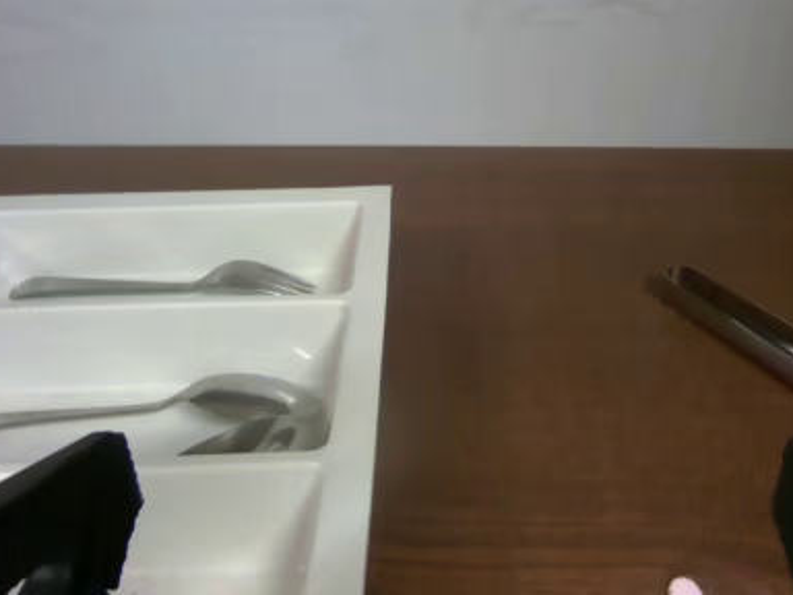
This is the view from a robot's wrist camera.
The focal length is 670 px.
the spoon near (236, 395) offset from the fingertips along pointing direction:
19 cm.
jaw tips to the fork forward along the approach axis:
30 cm.
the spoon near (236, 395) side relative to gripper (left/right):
Left.
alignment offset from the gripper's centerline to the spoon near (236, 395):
11 cm to the left / 14 cm down.
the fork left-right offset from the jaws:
13 cm to the left.
